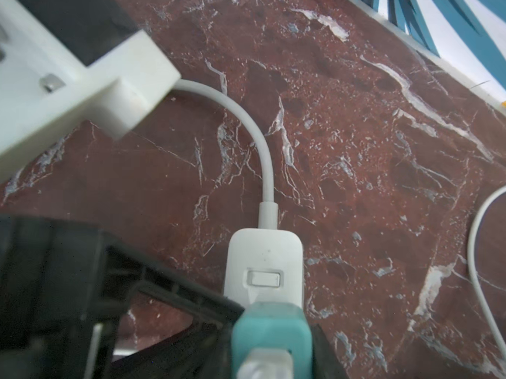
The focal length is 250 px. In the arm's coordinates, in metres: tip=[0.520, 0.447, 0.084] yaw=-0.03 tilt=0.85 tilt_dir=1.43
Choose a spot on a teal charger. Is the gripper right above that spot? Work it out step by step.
Teal charger: pixel (271, 325)
Spot straight below the gripper: (270, 337)
Error right in the picture ≈ -0.002 m
Error up in the picture ≈ 0.005 m
Picture right, in the arm's axes = (cos(yaw), sin(yaw)) = (cos(-0.03), sin(-0.03)) = (1.000, -0.030)
Picture up, in the arm's axes = (-sin(yaw), cos(yaw)) = (0.030, 1.000)
Move = error right × picture right + error up × picture up = -0.002 × (1.000, -0.030) + 0.005 × (0.030, 1.000) = (-0.002, 0.005) m
Target = tip + move = (0.520, 0.447) + (-0.002, 0.005) = (0.518, 0.452) m
Distance to move = √((-0.002)² + 0.005²) = 0.005 m
Lined up (within 0.02 m)? 0.005 < 0.02, so yes
